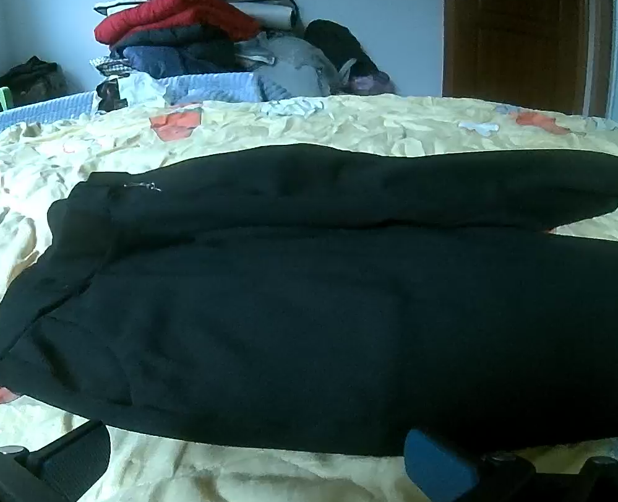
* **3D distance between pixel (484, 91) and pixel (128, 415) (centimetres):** 271.8
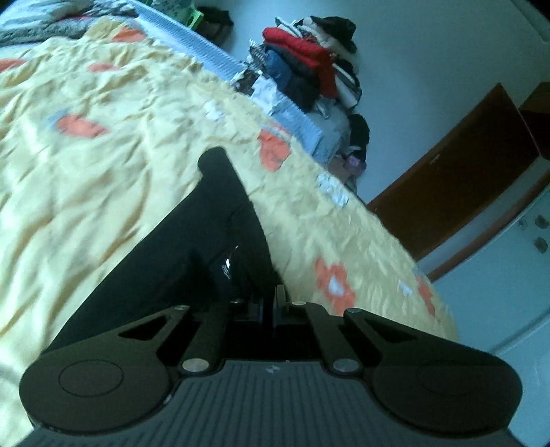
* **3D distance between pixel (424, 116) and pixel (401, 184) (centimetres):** 74.6
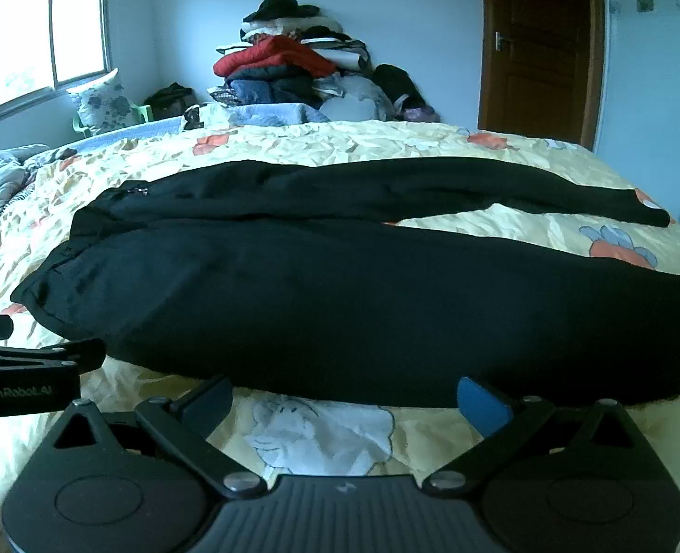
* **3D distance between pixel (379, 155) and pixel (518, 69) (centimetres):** 226.6
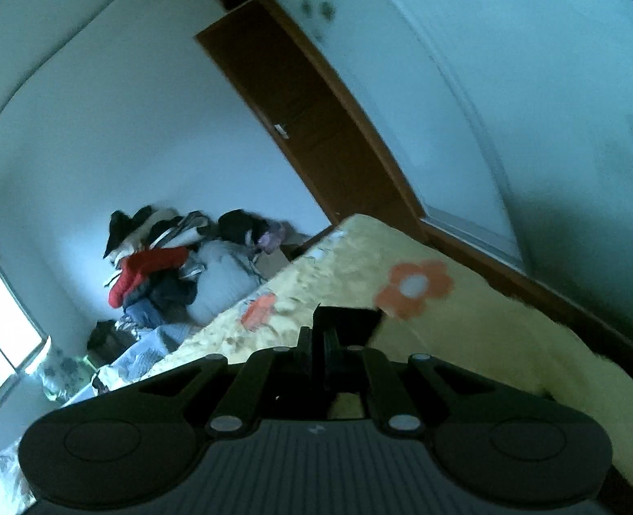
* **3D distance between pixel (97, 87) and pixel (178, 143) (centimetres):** 112.3
